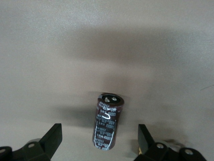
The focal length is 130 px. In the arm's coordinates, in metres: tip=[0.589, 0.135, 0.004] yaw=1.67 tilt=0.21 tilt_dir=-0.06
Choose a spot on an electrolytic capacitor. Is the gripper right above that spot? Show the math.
Electrolytic capacitor: at (107, 126)
Where the gripper would land: (99, 130)
Gap right in the picture ≈ 0.011 m
Gap up in the picture ≈ 0.019 m
Picture right, in the arm's axes = (cos(yaw), sin(yaw)) = (cos(1.67), sin(1.67)) = (-0.099, 0.995)
Picture up, in the arm's axes = (-sin(yaw), cos(yaw)) = (-0.995, -0.099)
Move = gap right × picture right + gap up × picture up = 0.011 × (-0.099, 0.995) + 0.019 × (-0.995, -0.099) = (-0.020, 0.009) m
Target = tip + move = (0.589, 0.135) + (-0.020, 0.009) = (0.569, 0.144) m
Distance to move = √((-0.020)² + 0.009²) = 0.022 m
Lined up (within 0.02 m)? 0.022 ≥ 0.02, so no
